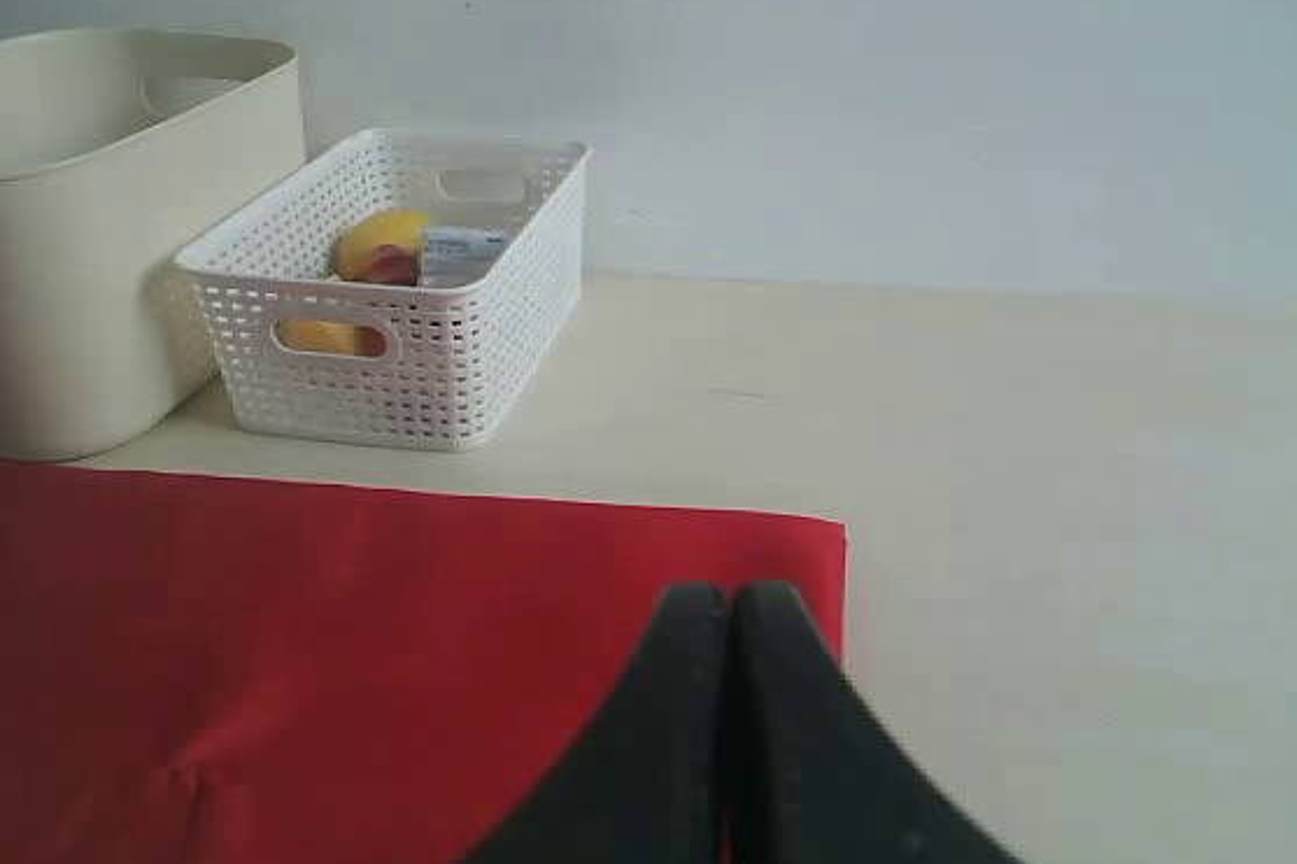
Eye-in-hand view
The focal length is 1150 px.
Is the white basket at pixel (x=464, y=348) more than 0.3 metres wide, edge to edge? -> no
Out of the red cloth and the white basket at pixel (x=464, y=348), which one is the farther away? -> the white basket
